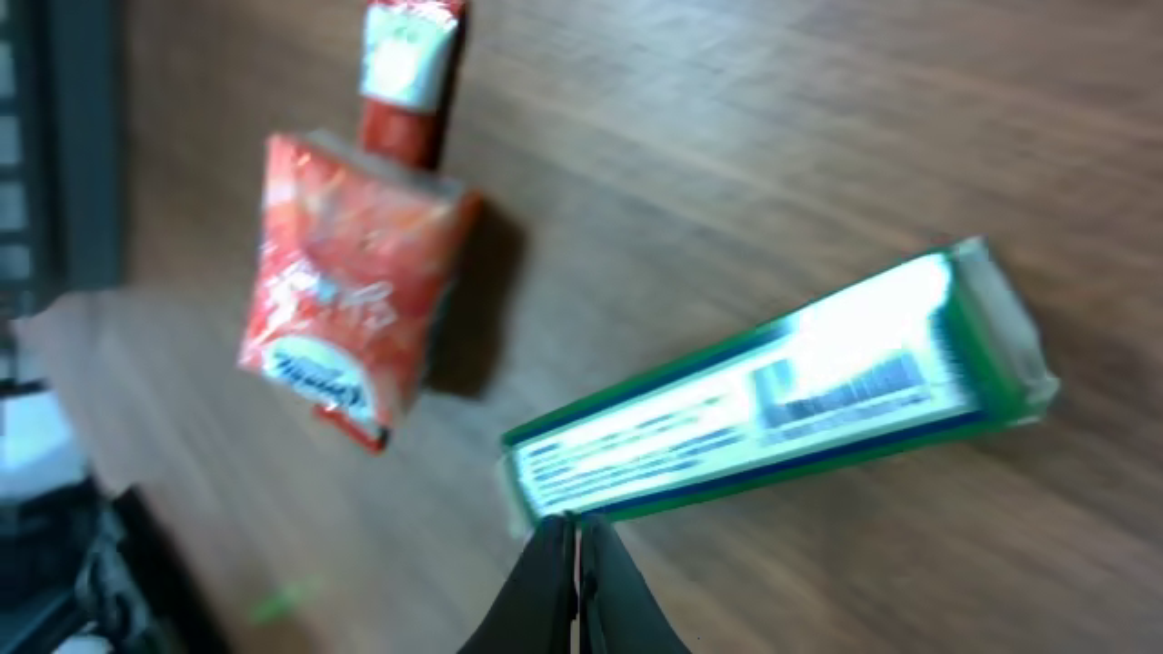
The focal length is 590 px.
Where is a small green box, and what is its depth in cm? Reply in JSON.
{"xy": [894, 369], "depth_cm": 8.0}
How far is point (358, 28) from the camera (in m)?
0.193
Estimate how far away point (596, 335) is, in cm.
15.1
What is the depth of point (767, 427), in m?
0.092
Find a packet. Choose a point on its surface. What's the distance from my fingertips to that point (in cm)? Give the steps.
Where the fingertips would meet: at (574, 542), depth ≈ 9.5 cm
Packet: at (366, 218), depth ≈ 14.9 cm
Ahead = object depth - fingertip depth = 14.9 - 9.5 = 5.4 cm
Right of the fingertips ≈ -5.3 cm
Down from the fingertips ≈ -6.2 cm
Total distance = √(ahead² + right² + down²) = √(5.4² + (-5.3)² + (-6.2)²) = 9.8 cm
